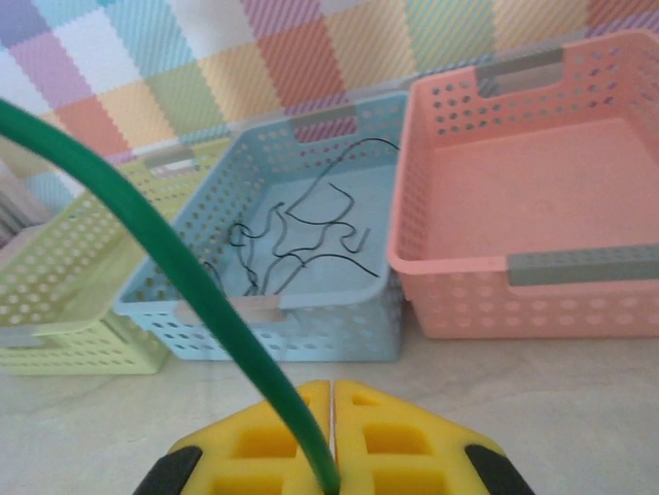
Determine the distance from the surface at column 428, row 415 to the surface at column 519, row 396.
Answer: They're about 20.1 centimeters apart.
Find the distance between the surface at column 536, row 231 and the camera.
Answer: About 32.7 centimeters.
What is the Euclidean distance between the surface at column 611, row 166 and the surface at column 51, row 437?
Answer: 53.4 centimeters
